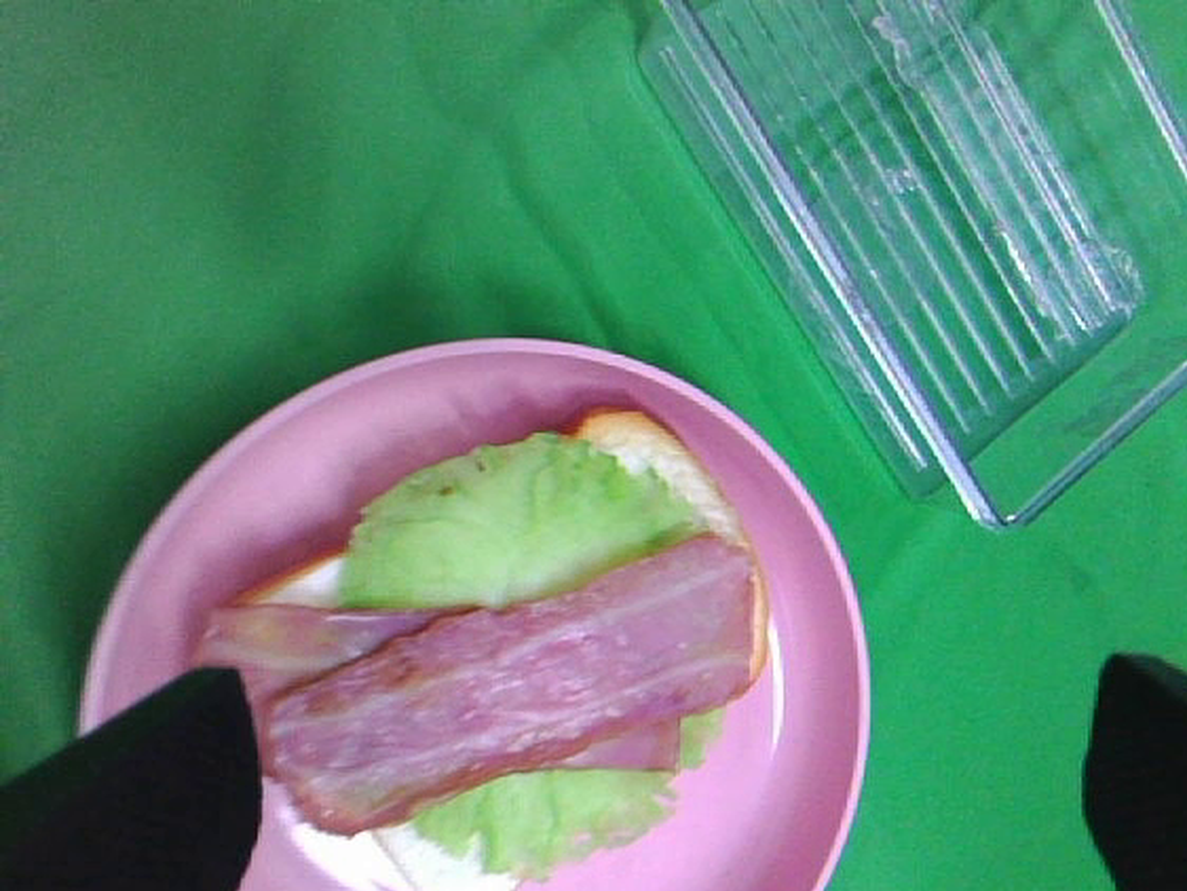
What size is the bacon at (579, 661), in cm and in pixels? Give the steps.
Actual span ≈ 13.1 cm
Edge pixels: (276, 771), (751, 600)
Span in the image = sqrt((751 - 276)^2 + (771 - 600)^2) = 505 px
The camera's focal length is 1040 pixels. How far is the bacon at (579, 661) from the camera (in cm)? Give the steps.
Distance = focal length * actual span / span in the image = 1040 * 13.1 / 505 = 27.0 cm
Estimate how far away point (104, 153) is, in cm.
27.1
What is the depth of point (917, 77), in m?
0.355
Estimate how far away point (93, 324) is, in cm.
27.1
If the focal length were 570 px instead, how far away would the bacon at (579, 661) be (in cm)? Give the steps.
Distance = focal length * actual span / span in the image = 570 * 13.1 / 505 = 14.8 cm
